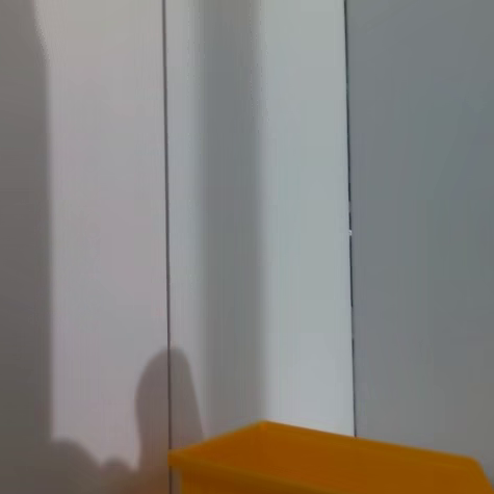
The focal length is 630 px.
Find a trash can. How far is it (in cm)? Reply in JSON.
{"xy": [335, 467], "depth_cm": 52.3}
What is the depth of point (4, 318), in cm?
42.9
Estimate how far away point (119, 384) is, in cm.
50.9
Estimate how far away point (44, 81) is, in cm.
45.2
